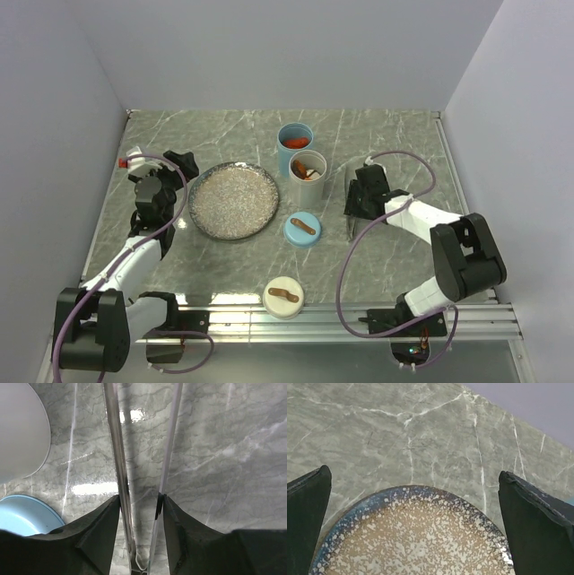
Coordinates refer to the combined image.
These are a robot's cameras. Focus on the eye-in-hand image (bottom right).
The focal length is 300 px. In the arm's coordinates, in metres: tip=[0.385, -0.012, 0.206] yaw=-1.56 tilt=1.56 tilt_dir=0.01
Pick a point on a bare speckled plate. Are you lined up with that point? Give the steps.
Bare speckled plate: at (411, 561)
Spot straight below the gripper: (320, 564)
Gap right in the picture ≈ 0.096 m
Gap up in the picture ≈ 0.021 m
Picture right, in the arm's axes = (cos(yaw), sin(yaw)) = (cos(-1.56), sin(-1.56)) = (0.011, -1.000)
Picture up, in the arm's axes = (-sin(yaw), cos(yaw)) = (1.000, 0.011)
Move = gap right · picture right + gap up · picture up = 0.096 · (0.011, -1.000) + 0.021 · (1.000, 0.011) = (0.022, -0.096) m
New position = tip + move = (0.385, -0.012) + (0.022, -0.096) = (0.407, -0.108) m
Length of the move = √(0.022² + (-0.096)²) = 0.098 m
Lined up (within 0.02 m)? 0.098 ≥ 0.02, so no
